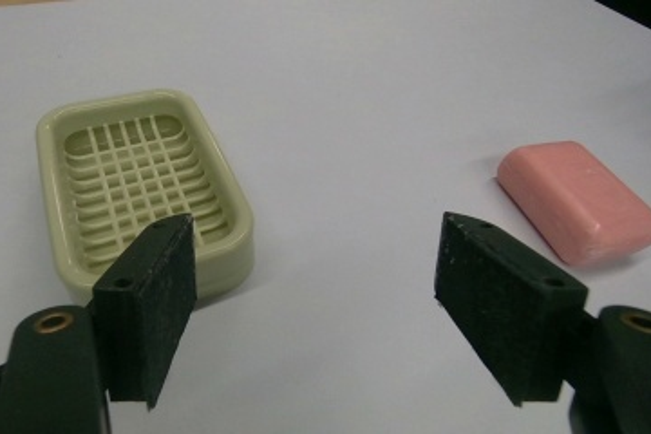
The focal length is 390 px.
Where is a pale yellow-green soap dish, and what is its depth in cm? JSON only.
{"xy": [134, 169], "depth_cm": 20.8}
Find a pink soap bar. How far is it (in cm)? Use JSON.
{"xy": [595, 221], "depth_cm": 20.6}
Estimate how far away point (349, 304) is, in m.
0.192
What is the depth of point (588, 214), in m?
0.208
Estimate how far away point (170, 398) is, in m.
0.159
